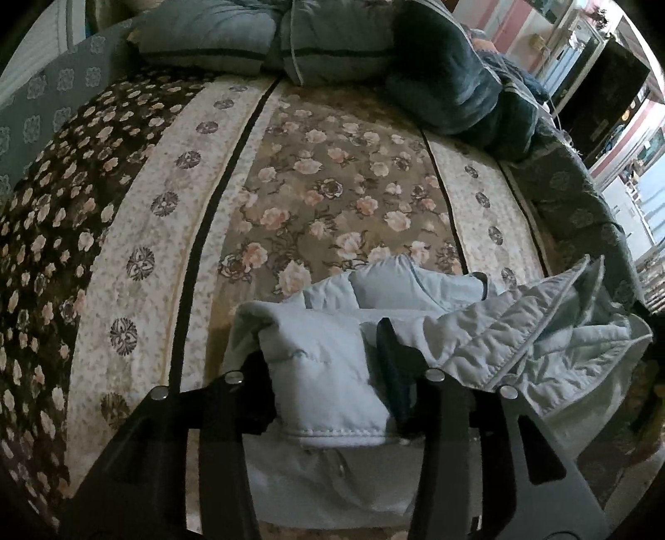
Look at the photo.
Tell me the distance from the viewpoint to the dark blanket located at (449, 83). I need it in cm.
Seen from the camera, the dark blanket located at (449, 83) lies at a depth of 47.3 centimeters.
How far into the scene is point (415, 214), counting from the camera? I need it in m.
From where the picture was taken, point (415, 214) is about 0.428 meters away.
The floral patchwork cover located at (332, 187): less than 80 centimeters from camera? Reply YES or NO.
YES
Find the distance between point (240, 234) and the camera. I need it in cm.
Point (240, 234) sits 33.7 centimeters from the camera.
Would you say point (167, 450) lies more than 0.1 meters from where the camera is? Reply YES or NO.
NO
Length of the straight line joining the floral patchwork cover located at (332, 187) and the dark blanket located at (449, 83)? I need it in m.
As the crow flies, the floral patchwork cover located at (332, 187) to the dark blanket located at (449, 83) is 0.441 meters.
